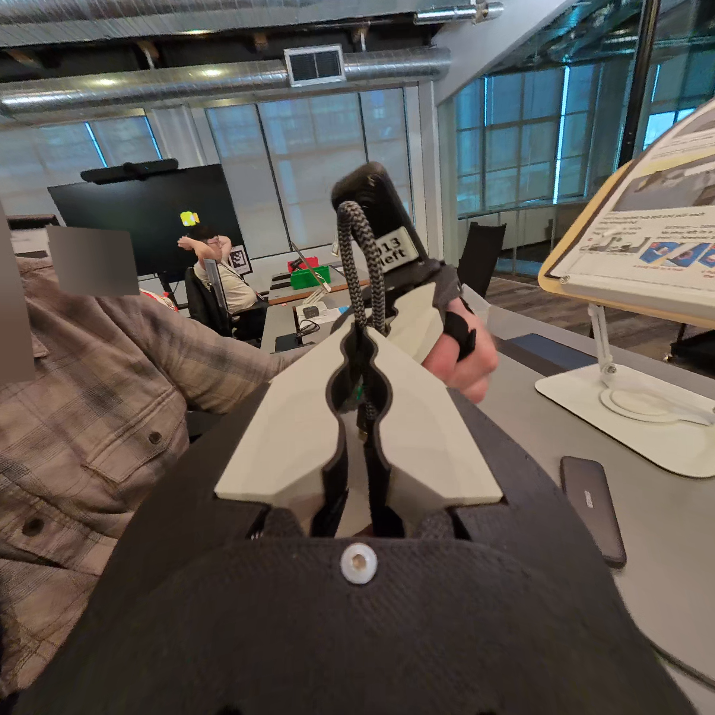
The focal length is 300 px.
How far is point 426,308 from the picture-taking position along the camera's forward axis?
0.17 metres

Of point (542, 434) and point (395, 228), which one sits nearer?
point (395, 228)

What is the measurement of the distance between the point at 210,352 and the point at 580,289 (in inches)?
20.02

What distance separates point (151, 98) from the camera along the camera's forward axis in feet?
11.41

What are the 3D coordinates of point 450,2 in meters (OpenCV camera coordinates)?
(0.866, -3.309, 2.795)

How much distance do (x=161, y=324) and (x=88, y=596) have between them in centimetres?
27.2

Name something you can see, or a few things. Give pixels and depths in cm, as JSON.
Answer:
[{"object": "tabletop", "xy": [603, 456], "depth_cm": 35.9}, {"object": "white stand", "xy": [626, 410], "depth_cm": 40.9}, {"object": "dark grey USB hub", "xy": [592, 507], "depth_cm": 29.4}]

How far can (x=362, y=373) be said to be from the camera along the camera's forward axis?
141mm

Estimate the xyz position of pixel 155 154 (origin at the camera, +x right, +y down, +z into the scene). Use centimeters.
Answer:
(-279.3, -280.3, 413.9)

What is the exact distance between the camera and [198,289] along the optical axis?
2.24 meters

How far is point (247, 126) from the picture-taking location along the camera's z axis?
4337mm

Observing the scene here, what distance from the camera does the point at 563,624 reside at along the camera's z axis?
4.3 cm

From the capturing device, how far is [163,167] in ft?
9.98

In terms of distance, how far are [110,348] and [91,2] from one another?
3462 mm

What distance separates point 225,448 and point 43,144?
614.2 centimetres

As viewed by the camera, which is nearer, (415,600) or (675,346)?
(415,600)

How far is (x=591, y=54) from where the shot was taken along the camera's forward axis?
4.39 m

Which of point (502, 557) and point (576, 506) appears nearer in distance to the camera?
point (502, 557)
